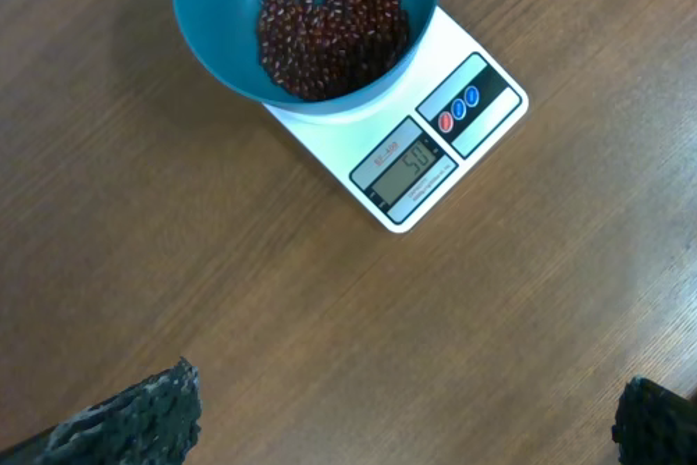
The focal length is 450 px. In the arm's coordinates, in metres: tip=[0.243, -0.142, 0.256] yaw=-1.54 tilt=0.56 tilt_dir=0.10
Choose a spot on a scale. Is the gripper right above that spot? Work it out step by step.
Scale: pixel (397, 146)
Where the gripper would land: (428, 317)
Offset right in the image ~ -0.025 m
Offset up in the image ~ 0.131 m
Image right, in the arm's axes = (cos(yaw), sin(yaw)) = (cos(-1.54), sin(-1.54)) = (0.031, -1.000)
Image up, in the arm's axes = (-sin(yaw), cos(yaw)) = (1.000, 0.031)
Move = offset right * image right + offset up * image up = -0.025 * (0.031, -1.000) + 0.131 * (1.000, 0.031) = (0.130, 0.029) m
Goal = tip + move = (0.243, -0.142) + (0.130, 0.029) = (0.373, -0.113) m
Distance to move = sqrt(0.130**2 + 0.029**2) = 0.133 m
Lined up (within 0.02 m)? 0.133 >= 0.02, so no
